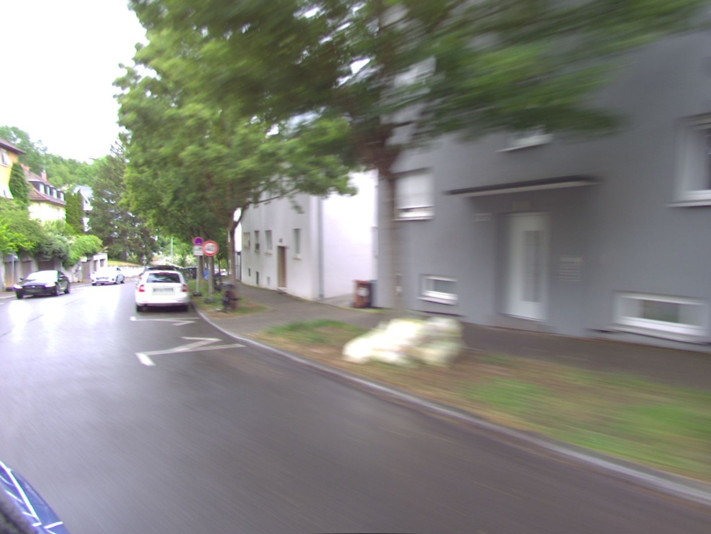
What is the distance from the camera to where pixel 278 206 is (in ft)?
75.2

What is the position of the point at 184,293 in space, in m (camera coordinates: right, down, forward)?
(-6.02, 0.90, 15.79)

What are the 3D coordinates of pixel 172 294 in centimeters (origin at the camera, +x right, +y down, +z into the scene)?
(-635, 94, 1557)

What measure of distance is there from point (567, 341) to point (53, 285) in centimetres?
2692

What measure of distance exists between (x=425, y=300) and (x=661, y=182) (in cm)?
562

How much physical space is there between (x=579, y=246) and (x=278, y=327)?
632 centimetres

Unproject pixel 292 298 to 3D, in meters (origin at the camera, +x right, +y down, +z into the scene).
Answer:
(-2.80, 1.37, 19.83)

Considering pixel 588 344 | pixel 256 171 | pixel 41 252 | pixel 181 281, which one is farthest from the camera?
pixel 41 252

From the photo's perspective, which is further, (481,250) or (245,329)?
(245,329)

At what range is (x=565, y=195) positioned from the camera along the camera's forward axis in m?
7.62

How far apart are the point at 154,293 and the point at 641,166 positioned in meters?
14.5

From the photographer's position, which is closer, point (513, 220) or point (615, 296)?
point (615, 296)

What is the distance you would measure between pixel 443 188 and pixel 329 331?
4.14 meters

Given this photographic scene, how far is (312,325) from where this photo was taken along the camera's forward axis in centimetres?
1025

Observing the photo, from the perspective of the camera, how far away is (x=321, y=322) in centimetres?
1037

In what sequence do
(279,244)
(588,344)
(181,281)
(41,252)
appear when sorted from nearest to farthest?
(588,344) < (181,281) < (279,244) < (41,252)

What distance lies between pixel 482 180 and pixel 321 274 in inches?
381

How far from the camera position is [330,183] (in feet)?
49.9

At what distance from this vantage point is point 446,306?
33.8 ft

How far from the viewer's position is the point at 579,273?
752 cm

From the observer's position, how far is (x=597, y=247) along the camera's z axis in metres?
7.22

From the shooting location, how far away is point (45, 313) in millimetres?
14784

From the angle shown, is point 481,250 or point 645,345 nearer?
point 645,345
